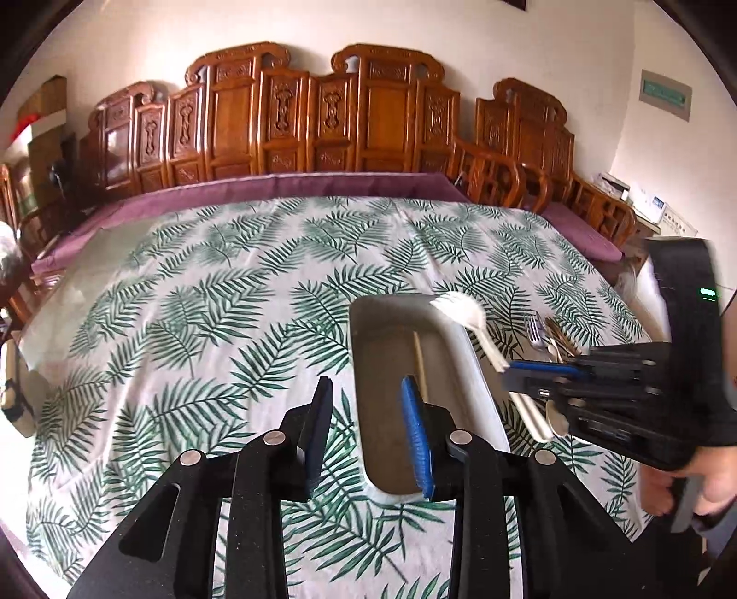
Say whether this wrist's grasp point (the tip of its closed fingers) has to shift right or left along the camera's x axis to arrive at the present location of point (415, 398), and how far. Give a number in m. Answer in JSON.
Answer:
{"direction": "right", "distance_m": 0.018}

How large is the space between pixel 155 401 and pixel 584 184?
190.0 cm

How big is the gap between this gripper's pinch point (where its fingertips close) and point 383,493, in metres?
0.10

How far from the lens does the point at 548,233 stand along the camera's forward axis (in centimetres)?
65.1

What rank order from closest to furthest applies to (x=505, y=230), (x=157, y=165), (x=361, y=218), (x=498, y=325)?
(x=498, y=325), (x=361, y=218), (x=505, y=230), (x=157, y=165)

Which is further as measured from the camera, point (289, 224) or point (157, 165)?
point (157, 165)

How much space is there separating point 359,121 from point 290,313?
3.593ft

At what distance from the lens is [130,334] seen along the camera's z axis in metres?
0.30

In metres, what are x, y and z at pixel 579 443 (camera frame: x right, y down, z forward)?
(0.253, 0.155, 0.242)

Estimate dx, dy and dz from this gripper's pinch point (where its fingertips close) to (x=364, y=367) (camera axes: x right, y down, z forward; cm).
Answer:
(-0.4, 2.3, 17.4)

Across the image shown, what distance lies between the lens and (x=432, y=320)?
337 millimetres

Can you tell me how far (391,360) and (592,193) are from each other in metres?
1.60

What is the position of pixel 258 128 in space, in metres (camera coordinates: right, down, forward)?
(-0.485, -0.819, 0.993)

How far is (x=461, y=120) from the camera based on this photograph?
3.636 feet

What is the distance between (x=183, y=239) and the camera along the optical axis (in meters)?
0.48

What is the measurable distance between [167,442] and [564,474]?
313 mm

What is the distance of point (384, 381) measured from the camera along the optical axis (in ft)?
0.96

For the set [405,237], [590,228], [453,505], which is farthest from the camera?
[590,228]

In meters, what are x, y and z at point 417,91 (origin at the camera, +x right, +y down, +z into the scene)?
(0.223, -1.015, 0.984)

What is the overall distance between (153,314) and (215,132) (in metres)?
1.11

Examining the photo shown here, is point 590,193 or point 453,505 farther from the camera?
point 590,193

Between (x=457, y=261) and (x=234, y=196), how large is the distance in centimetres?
86.2

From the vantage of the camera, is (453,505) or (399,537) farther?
(453,505)

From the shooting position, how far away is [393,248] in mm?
490

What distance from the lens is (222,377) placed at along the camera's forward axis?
10.96 inches

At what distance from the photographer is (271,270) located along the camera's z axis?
0.42m

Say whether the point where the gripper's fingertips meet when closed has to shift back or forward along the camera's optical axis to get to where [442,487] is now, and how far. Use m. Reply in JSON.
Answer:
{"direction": "back", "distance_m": 0.065}
